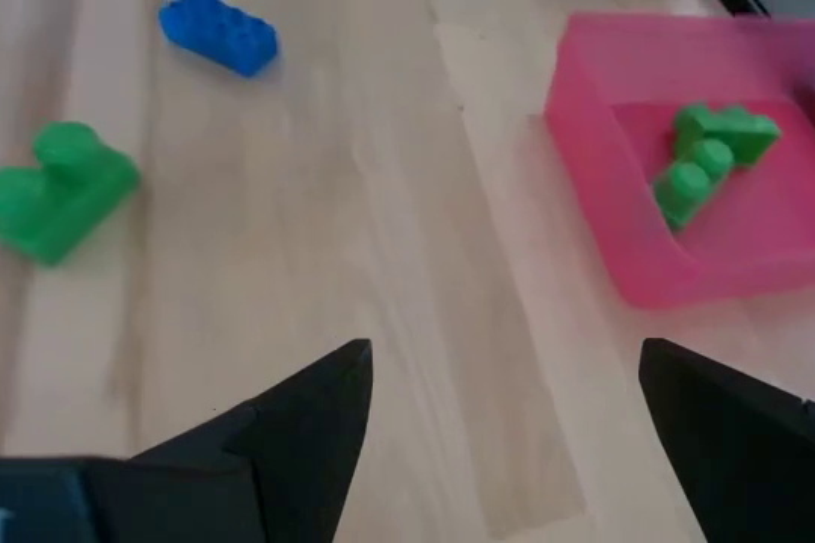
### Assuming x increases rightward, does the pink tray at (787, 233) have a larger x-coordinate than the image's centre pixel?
yes

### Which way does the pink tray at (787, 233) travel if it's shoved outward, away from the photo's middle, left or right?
right

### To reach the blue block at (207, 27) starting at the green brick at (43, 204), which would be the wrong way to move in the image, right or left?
left

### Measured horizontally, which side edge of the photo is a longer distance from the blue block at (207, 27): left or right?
right

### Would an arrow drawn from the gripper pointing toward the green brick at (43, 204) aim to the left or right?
left

